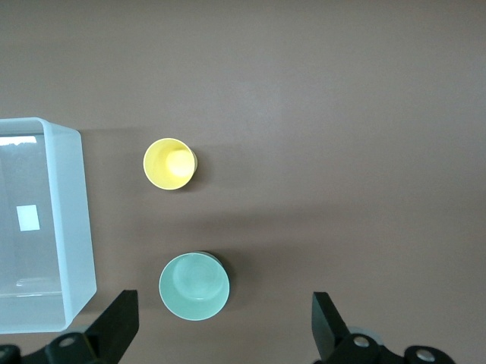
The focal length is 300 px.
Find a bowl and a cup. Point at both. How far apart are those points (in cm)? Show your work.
Bowl: at (194, 287), depth ≈ 53.8 cm
Cup: at (169, 163), depth ≈ 50.8 cm
Difference in the image plane ≈ 22.8 cm
Depth difference = 53.8 - 50.8 = 3.0 cm
Straight-line distance = √(difference in the image plane² + depth difference²) = √(22.8² + 3.0²) = 23.0 cm
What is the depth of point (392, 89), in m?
0.49
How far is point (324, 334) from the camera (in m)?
0.12
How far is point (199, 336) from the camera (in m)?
0.56
